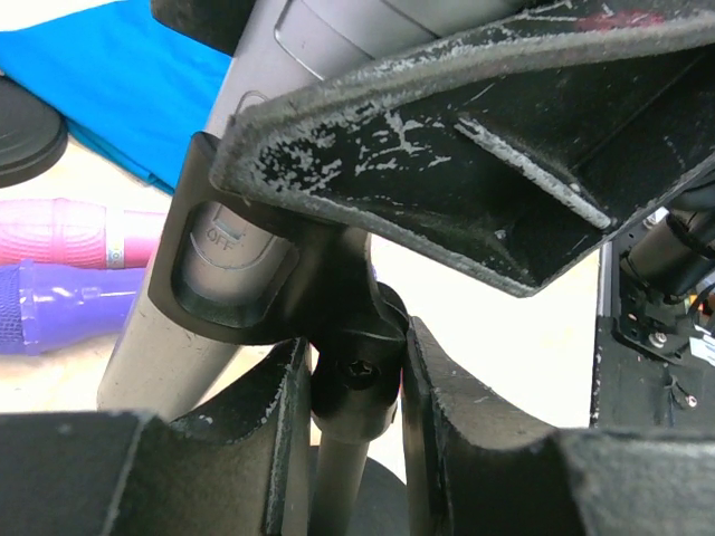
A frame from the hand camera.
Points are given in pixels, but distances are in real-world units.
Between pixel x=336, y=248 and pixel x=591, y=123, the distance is 5.4 centimetres.
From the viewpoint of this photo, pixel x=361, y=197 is 8.2 centimetres away.
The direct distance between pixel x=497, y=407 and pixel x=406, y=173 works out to 4.3 centimetres.
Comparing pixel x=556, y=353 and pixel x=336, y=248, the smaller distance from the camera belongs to pixel x=336, y=248.
